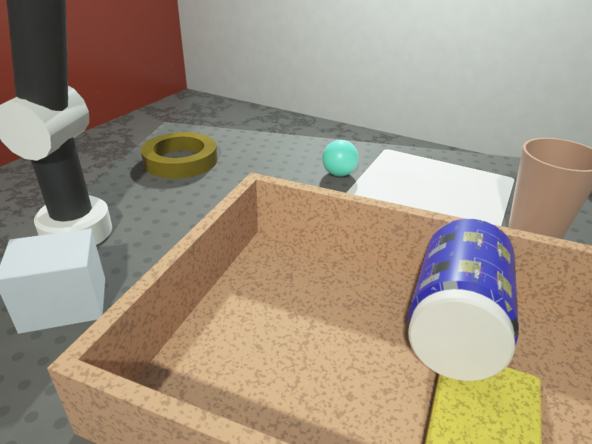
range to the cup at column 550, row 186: 0.498 meters
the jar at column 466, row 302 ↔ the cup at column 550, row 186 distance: 0.251 meters
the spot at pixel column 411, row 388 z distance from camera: 0.385 meters
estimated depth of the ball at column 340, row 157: 0.658 meters
